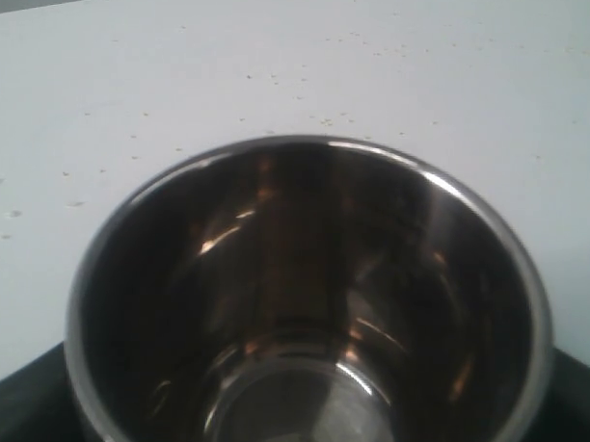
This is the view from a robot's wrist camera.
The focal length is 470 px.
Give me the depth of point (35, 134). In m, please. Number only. 0.233
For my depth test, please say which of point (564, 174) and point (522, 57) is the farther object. point (522, 57)
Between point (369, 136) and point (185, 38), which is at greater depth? point (185, 38)
